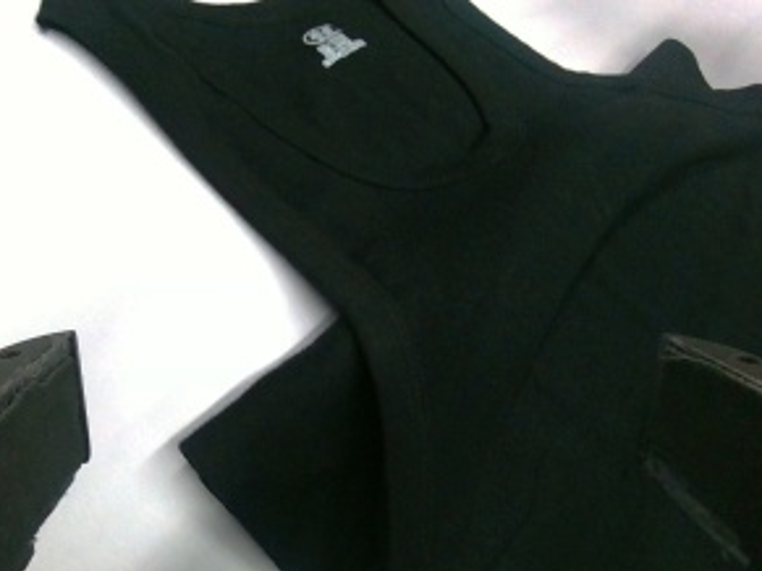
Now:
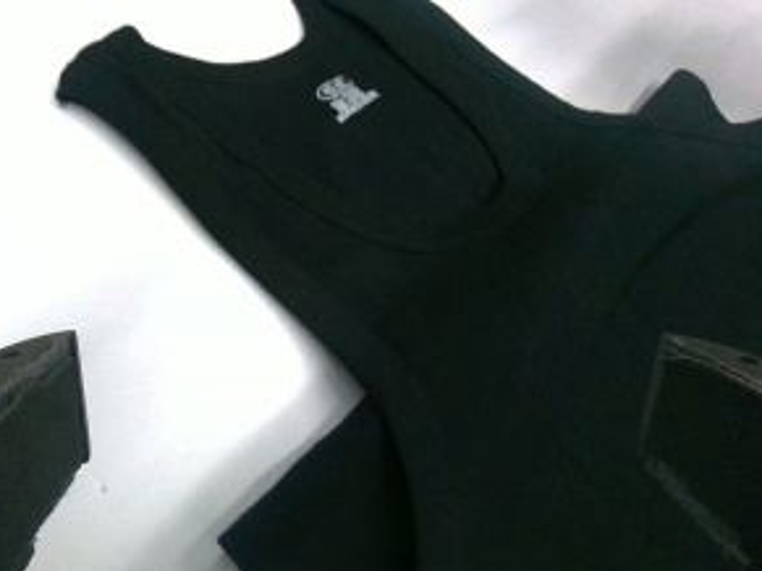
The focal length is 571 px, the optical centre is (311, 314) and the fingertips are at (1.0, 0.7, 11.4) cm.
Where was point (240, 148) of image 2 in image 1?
[223, 82]
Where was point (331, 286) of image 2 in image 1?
[309, 215]
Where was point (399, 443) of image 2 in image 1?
[370, 358]
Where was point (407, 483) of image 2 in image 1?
[377, 399]
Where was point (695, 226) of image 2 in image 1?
[677, 185]
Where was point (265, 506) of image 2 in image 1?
[230, 415]
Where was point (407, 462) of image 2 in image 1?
[378, 378]
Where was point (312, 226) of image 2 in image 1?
[292, 159]
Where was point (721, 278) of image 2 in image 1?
[702, 236]
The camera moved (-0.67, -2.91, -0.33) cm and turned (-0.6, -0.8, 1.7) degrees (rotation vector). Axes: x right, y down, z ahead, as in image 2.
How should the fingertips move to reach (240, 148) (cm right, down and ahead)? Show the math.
Match in image 1: (223, 82)
Lens distortion: small
Corrected for the turn = (223, 82) rotated by (0.6, 0.8, -1.7) degrees = (224, 78)
Disparity in y = 78 − 148 = -70 px
Pixels from centre = 78 − 314 = -236 px
Depth = (focal length × move down − pixels from centre × move ahead) ÷ disparity = (571 × (-2.91) − (-236) × (-0.33)) ÷ (-70) = (-1661.61 − 77.88) ÷ (-70) = -1739.49 ÷ (-70) = 24.8 cm
Right of the camera = (x − centre x) × depth ÷ focal length = (240 − 311) × 24.8 ÷ 571 = -3.1 cm
Down from the camera = (y − centre y) × depth ÷ focal length = (148 − 314) × 24.8 ÷ 571 = -7.2 cm
From the fingertips = (right, down, depth) − fingertips = (-3.1, -7.2, 24.8) − (1.0, 0.7, 11.4) = (-4.1, -7.9, 13.4) cm
Between the fingers? no
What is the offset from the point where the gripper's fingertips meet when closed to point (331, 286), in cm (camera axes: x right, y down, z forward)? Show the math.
Match in image 1: (309, 215)
Lens distortion: small
Corrected for the turn = (309, 215) rotated by (0.6, 0.8, -1.7) degrees = (314, 209)
Disparity in y = 209 − 286 = -77 px
Pixels from centre = 209 − 314 = -105 px
Depth = (focal length × move down − pixels from centre × move ahead) ÷ disparity = (571 × (-2.91) − (-105) × (-0.33)) ÷ (-77) = (-1661.61 − 34.65) ÷ (-77) = -1696.26 ÷ (-77) = 22.0 cm
Right of the camera = (x − centre x) × depth ÷ focal length = (331 − 311) × 22.0 ÷ 571 = 0.8 cm
Down from the camera = (y − centre y) × depth ÷ focal length = (286 − 314) × 22.0 ÷ 571 = -1.1 cm
From the fingertips = (right, down, depth) − fingertips = (0.8, -1.1, 22.0) − (1.0, 0.7, 11.4) = (-0.2, -1.8, 10.6) cm
Between the fingers? no
